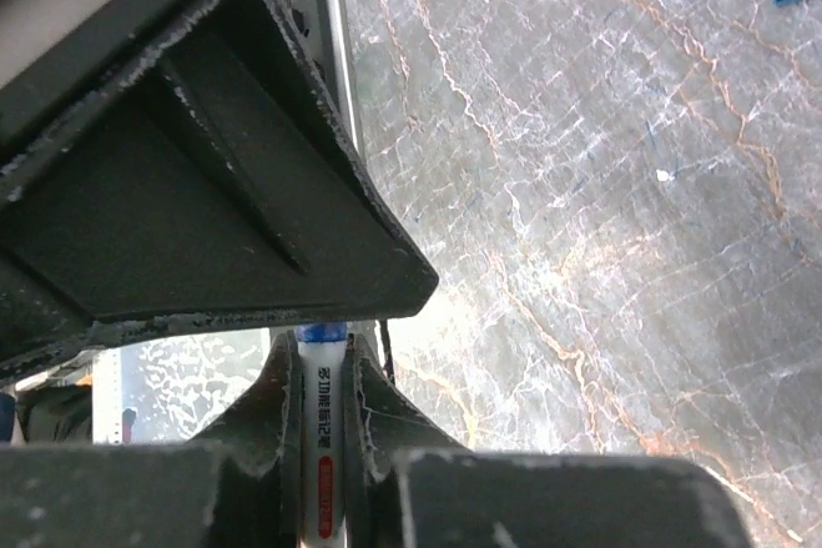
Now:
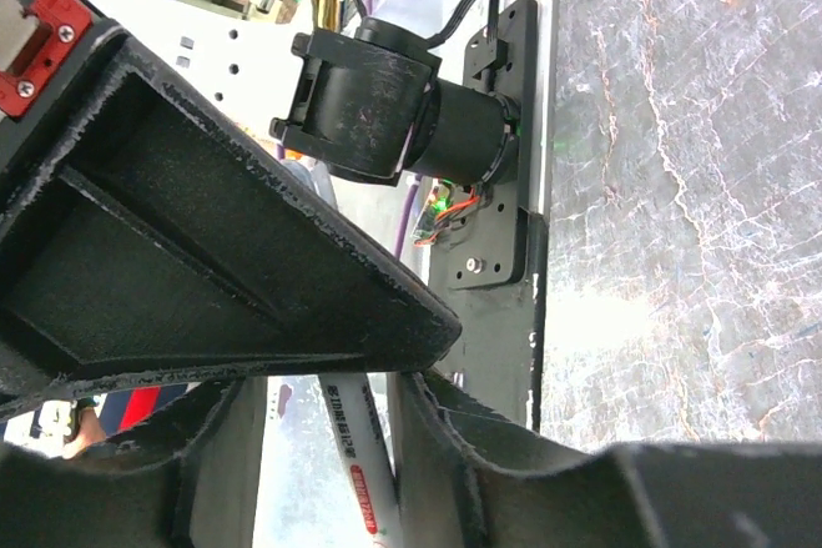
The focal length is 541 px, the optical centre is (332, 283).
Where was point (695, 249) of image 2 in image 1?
[488, 147]
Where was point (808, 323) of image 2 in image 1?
[578, 179]
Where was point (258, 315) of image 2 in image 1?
moved
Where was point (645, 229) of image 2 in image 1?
[446, 143]
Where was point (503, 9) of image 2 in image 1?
out of view
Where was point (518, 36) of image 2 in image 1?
[310, 6]
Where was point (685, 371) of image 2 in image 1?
[499, 250]
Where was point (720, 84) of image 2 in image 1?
[480, 12]
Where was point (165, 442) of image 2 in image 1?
on the gripper
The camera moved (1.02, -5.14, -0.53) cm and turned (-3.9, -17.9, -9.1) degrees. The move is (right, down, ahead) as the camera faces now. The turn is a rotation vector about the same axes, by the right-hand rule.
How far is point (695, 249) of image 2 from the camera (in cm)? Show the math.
Same point in image 1: (488, 147)
Lens distortion: small
Corrected for the turn = (488, 147) rotated by (3.9, 17.9, 9.1) degrees = (730, 127)
Shift in y = 127 - 249 = -122 px
Pixels from centre = 127 - 283 = -156 px
Depth = (focal length * move down - pixels from centre * move ahead) / shift = (541 * (-5.14) - (-156) * (-0.53)) / (-122) = (-2780.74 - 82.68) / (-122) = -2863.42 / (-122) = 23.5 cm
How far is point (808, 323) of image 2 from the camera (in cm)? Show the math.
Same point in image 1: (578, 179)
Lens distortion: small
Corrected for the turn = (578, 179) rotated by (3.9, 17.9, 9.1) degrees = (853, 177)
Shift in y = 177 - 323 = -146 px
Pixels from centre = 177 - 283 = -106 px
Depth = (focal length * move down - pixels from centre * move ahead) / shift = (541 * (-5.14) - (-106) * (-0.53)) / (-146) = (-2780.74 - 56.18) / (-146) = -2836.92 / (-146) = 19.4 cm
